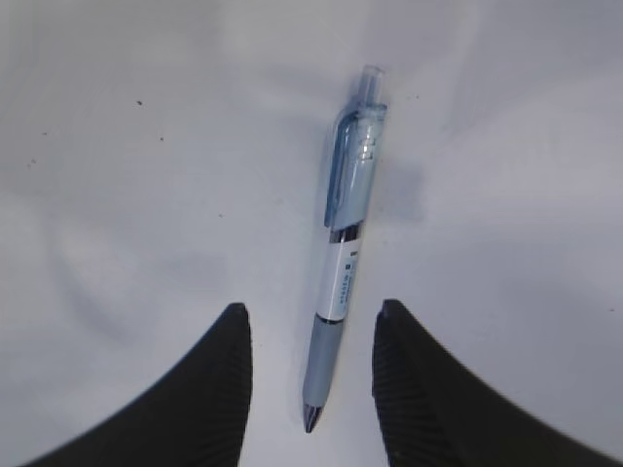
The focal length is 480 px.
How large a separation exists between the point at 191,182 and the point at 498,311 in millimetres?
132

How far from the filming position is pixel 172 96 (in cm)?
18.3

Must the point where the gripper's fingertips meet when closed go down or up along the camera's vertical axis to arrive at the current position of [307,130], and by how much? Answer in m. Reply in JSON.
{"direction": "up", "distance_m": 0.057}

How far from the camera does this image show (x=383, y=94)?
172mm

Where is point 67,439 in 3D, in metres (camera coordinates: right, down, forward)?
(-0.120, 0.110, 0.235)

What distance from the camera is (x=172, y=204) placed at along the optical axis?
0.639 feet

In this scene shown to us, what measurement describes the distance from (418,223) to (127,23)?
13.2cm

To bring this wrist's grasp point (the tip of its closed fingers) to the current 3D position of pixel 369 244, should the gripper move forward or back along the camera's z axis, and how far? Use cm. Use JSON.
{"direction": "forward", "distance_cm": 6.7}

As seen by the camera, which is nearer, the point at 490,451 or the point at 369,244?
the point at 490,451

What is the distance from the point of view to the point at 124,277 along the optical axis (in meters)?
0.207

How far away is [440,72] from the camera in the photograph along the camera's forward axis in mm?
168

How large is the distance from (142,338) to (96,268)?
37 millimetres

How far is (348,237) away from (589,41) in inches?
4.09

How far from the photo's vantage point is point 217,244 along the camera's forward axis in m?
0.197

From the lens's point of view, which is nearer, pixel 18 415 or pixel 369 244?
pixel 369 244

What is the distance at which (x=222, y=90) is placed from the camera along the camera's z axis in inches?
7.10

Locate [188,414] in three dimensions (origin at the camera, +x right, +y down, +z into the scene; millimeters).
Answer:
(-19, 30, 72)

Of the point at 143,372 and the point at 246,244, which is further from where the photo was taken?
the point at 143,372

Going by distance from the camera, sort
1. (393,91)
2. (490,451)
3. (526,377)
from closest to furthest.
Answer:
(490,451), (393,91), (526,377)

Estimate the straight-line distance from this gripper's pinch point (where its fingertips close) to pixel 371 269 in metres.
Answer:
0.073

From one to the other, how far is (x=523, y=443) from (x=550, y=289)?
13.4cm

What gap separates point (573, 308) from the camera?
183 mm

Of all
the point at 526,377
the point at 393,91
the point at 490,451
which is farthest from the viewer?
the point at 526,377

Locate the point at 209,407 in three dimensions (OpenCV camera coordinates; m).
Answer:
(-0.017, 0.031, 0.078)

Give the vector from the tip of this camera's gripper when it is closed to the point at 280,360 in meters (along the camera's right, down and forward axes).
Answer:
(-0.013, 0.038, 0.086)

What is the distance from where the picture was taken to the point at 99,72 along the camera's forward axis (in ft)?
0.607

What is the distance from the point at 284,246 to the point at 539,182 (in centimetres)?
9.8
